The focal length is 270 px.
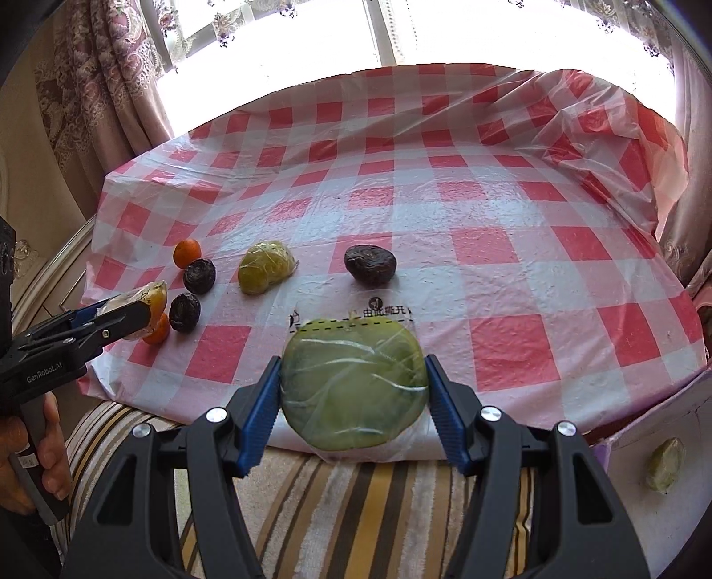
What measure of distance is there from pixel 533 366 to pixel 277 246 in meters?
0.236

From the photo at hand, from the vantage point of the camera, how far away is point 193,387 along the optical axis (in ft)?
0.614

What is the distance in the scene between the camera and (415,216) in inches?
11.03

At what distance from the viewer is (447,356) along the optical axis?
0.539 feet

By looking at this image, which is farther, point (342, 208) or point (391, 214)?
point (342, 208)

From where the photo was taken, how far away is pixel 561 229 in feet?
0.722

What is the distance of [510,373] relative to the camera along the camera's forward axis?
144 mm

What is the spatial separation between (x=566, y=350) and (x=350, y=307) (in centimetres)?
16.3

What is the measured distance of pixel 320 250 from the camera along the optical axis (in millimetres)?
274

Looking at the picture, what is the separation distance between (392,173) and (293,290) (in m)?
0.247

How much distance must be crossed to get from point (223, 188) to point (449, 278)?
474 mm

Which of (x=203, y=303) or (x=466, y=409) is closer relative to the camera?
(x=466, y=409)

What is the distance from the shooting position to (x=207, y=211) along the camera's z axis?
1.466ft

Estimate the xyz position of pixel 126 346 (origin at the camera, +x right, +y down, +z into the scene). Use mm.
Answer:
(-277, 65, 243)

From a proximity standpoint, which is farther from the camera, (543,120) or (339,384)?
(543,120)

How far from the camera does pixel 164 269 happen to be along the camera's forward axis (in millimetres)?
343

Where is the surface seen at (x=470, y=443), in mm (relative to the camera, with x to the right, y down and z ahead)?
(33, 42, 64)
